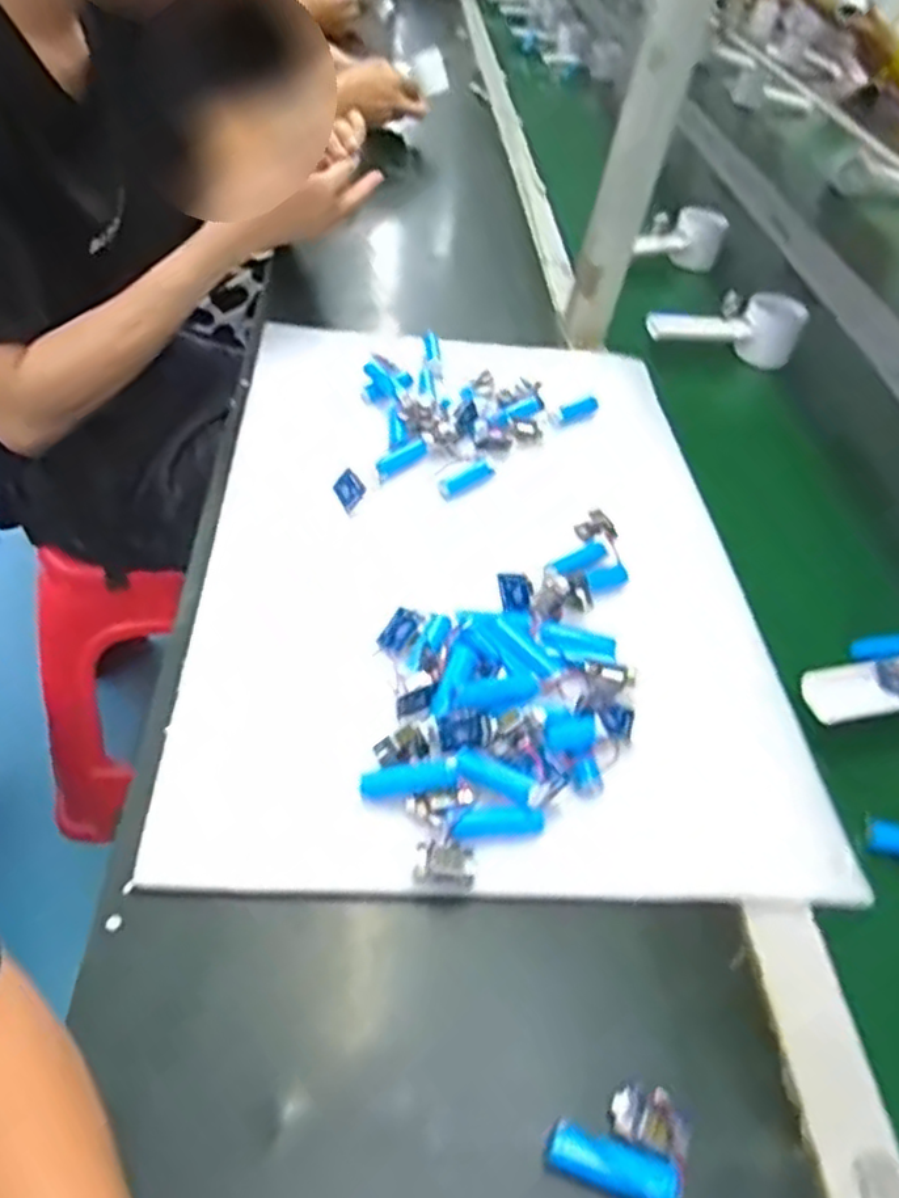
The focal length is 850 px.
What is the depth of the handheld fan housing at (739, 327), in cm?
87.7
